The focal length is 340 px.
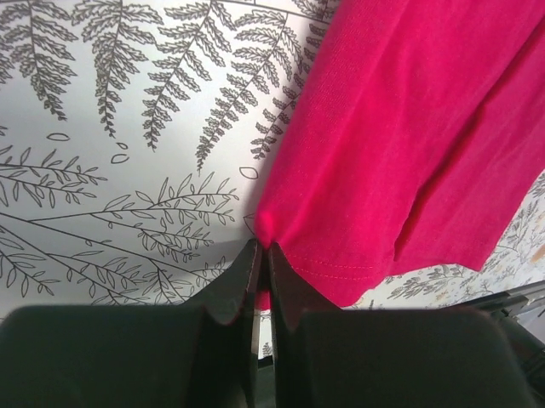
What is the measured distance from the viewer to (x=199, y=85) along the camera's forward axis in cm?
10.0

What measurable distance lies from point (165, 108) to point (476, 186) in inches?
7.64

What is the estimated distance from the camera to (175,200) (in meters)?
0.119

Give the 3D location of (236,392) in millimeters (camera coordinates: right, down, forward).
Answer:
(-7, 43, 76)

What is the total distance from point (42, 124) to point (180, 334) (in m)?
0.077

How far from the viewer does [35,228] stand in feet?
0.330

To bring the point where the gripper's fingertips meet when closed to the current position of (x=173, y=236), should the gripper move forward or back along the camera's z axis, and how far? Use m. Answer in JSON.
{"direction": "back", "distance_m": 0.022}

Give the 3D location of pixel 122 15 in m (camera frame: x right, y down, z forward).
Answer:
(-0.036, -0.047, 0.082)

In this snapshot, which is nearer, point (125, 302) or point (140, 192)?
point (140, 192)

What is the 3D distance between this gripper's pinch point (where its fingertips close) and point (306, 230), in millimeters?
22

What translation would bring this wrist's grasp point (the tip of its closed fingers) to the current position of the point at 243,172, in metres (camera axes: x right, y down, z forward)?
(-0.007, -0.031, -0.024)

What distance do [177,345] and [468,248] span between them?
0.892ft

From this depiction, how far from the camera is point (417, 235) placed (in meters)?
0.202

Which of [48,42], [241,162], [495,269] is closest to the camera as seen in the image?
[48,42]

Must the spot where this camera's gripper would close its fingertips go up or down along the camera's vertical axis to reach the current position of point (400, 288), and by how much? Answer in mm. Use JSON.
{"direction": "down", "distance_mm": 45}

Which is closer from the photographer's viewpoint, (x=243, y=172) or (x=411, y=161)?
(x=243, y=172)

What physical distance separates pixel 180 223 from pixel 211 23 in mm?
68

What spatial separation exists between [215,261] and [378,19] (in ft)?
0.359

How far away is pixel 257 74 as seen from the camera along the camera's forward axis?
10.7 cm

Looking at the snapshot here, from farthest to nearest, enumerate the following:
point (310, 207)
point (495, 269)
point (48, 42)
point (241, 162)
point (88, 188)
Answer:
point (495, 269) → point (310, 207) → point (241, 162) → point (88, 188) → point (48, 42)

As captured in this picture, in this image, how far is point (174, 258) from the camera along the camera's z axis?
13.3 cm

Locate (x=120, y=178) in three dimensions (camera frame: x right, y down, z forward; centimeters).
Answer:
(-4.6, -0.9, 10.5)

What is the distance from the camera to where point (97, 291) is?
12.4 cm

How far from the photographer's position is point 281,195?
0.131 m

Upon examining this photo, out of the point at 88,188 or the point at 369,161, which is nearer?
the point at 88,188

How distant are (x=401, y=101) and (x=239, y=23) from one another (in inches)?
2.93

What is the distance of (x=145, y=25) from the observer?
85mm
